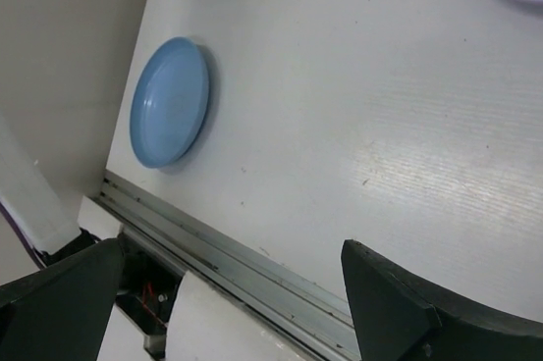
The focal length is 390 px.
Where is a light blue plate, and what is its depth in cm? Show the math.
Location: (170, 103)
Edge pixels: (151, 167), (188, 40)
Size in pixels = √((188 − 151)² + (167 − 40)²) = 132 px
Actual size ≈ 19.5 cm
Depth = focal length × actual size / size in pixels = 390 × 19.5 / 132 = 57.6 cm
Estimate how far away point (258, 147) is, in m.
0.451
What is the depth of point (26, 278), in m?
0.101
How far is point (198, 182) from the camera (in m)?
0.528
